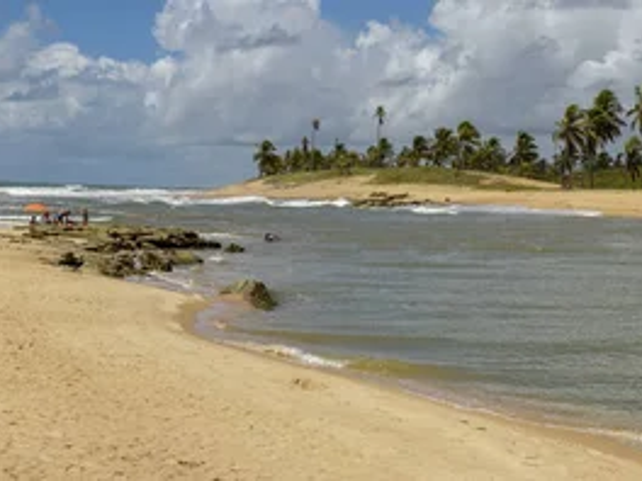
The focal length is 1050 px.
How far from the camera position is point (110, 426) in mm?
9228

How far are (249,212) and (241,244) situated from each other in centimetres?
3627

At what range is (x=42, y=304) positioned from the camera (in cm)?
1782

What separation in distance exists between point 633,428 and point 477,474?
315cm

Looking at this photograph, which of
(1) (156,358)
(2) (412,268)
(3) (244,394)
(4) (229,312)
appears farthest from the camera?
(2) (412,268)

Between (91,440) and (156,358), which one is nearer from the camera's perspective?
(91,440)

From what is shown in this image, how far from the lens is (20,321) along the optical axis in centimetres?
1537

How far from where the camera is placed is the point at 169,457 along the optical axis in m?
8.40

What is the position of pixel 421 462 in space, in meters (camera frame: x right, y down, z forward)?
(0.83, 1.86, 8.95)

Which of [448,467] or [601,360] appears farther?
[601,360]

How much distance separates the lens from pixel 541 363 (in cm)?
1484

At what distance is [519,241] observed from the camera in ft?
138

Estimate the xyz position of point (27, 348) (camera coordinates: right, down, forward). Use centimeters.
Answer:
(-370, 138, 1296)

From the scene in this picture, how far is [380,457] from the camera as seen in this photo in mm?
8982

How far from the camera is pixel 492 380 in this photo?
1358 centimetres

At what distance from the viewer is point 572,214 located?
232ft

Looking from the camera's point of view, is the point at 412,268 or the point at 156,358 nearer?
the point at 156,358

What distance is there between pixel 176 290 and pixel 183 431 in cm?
1397

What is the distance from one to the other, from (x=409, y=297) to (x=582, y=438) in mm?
11795

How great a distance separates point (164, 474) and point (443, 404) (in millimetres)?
4833

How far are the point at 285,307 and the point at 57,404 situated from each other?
36.2 ft

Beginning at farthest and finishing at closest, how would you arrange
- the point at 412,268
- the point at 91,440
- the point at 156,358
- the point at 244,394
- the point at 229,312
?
the point at 412,268
the point at 229,312
the point at 156,358
the point at 244,394
the point at 91,440

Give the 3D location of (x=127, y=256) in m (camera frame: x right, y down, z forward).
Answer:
(-5.39, 0.44, 28.92)
